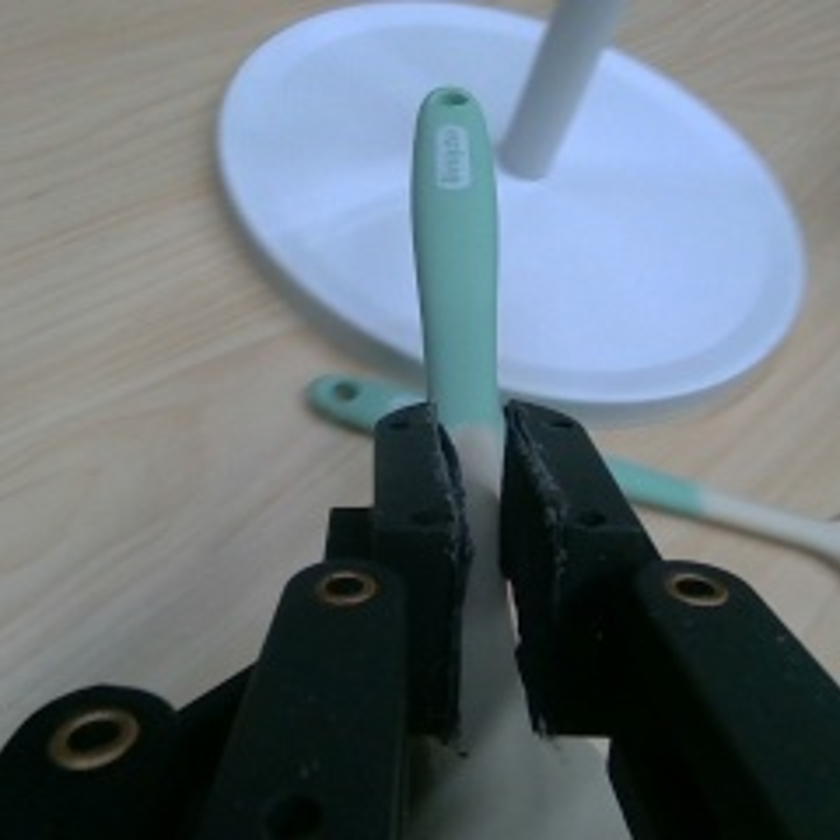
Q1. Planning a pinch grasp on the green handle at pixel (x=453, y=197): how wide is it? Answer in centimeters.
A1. 1.1 centimeters.

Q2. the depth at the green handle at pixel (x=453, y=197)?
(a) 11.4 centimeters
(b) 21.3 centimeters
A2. a

